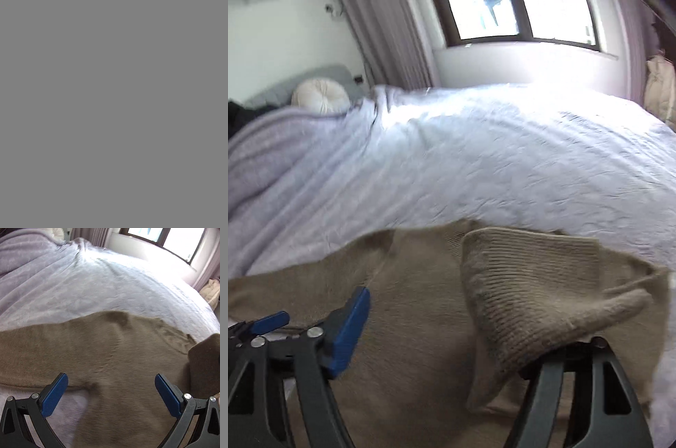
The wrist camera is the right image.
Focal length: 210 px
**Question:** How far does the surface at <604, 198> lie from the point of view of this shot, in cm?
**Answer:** 31.7 centimetres.

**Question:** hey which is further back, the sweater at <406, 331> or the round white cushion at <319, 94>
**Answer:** The round white cushion.

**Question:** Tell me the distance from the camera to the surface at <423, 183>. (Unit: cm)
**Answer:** 46.1 centimetres.

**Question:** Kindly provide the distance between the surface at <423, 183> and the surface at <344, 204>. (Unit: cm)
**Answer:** 20.6 centimetres.

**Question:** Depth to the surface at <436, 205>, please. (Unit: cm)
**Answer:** 39.5 centimetres.

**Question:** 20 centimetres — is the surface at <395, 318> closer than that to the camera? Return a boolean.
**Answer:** False

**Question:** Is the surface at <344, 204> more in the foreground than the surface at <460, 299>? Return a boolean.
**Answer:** False

